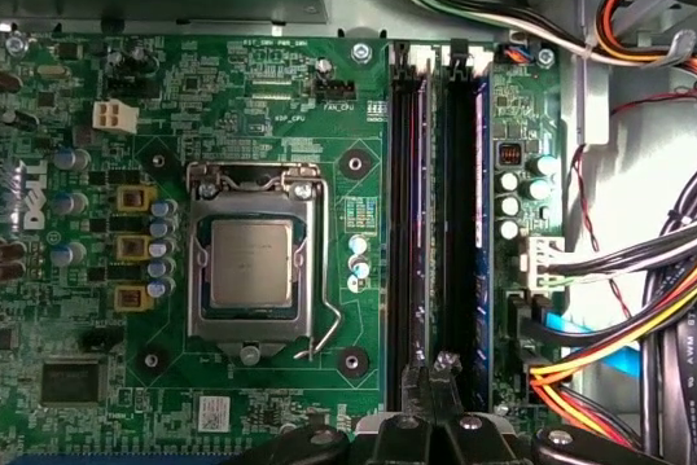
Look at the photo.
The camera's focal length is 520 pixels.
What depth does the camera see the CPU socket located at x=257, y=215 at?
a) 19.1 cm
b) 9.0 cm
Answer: a) 19.1 cm
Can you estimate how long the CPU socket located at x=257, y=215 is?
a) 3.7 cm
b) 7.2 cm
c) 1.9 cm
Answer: b) 7.2 cm
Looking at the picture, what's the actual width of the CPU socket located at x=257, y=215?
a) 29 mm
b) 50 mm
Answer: b) 50 mm
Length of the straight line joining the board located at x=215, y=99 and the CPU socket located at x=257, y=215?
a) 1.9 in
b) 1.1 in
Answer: a) 1.9 in
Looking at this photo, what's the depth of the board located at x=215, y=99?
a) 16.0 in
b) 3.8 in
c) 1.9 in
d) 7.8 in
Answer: d) 7.8 in
